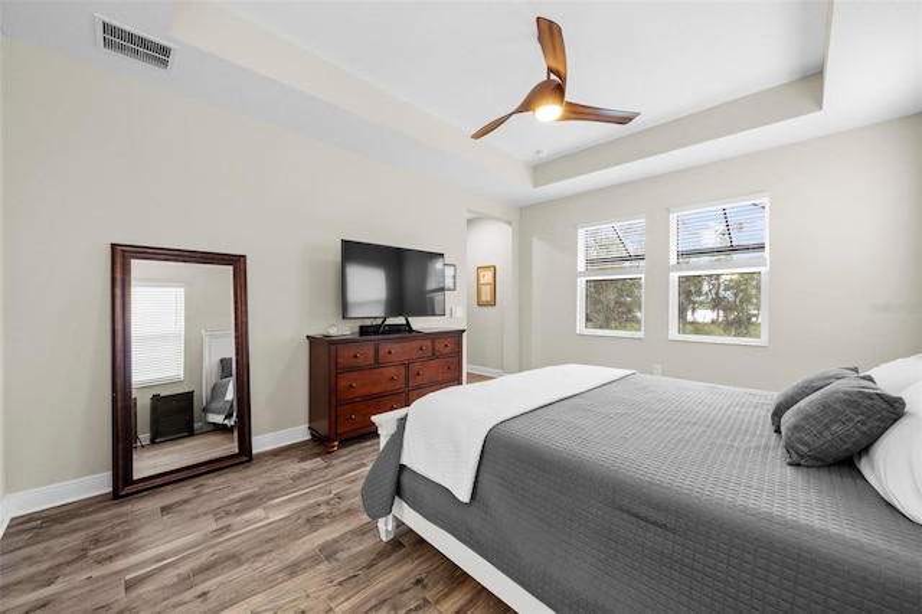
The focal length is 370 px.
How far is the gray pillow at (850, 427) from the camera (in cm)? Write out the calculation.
Edges: (787, 462), (904, 401)
True size ≈ 41.1 cm
Size in pixels = √((904 - 787)² + (462 - 401)²) = 132 px
Distance from the camera = focal length · true size / size in pixels = 370 · 41.1 / 132 = 115.2 cm
